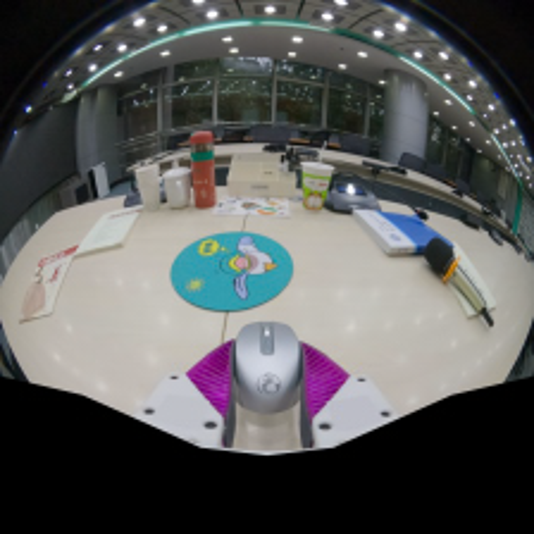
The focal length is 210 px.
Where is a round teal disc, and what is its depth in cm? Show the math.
Location: (232, 270)
Endpoints: (172, 271), (292, 271)
Size in the image = 292 − 172 = 120 px
Physical size ≈ 21.0 cm
Depth = focal length × physical size / size in the image = 210 × 21.0 / 120 = 36.8 cm
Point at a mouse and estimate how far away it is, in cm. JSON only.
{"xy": [258, 385], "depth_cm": 11.5}
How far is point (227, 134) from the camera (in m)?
2.166
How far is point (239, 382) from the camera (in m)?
0.119
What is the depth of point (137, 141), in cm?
366.1
